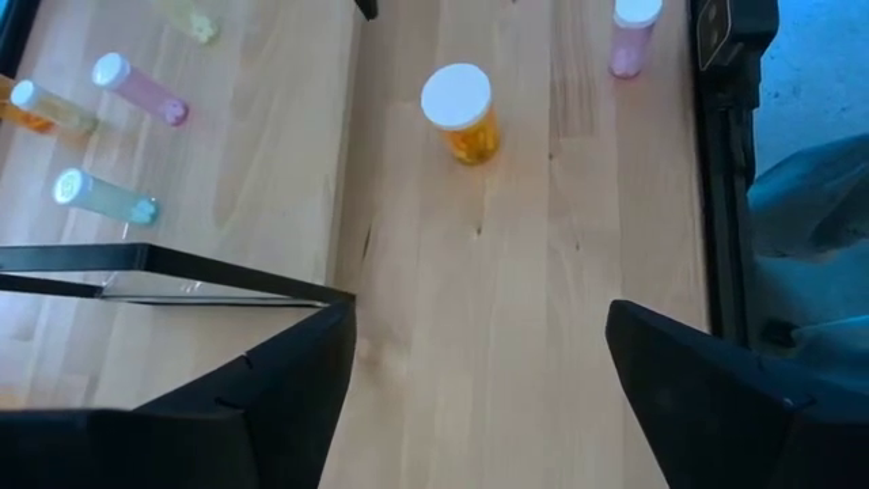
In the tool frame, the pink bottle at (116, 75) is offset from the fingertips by 240 mm to the left, 66 mm up and 236 mm forward.
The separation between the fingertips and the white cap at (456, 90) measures 209 mm.
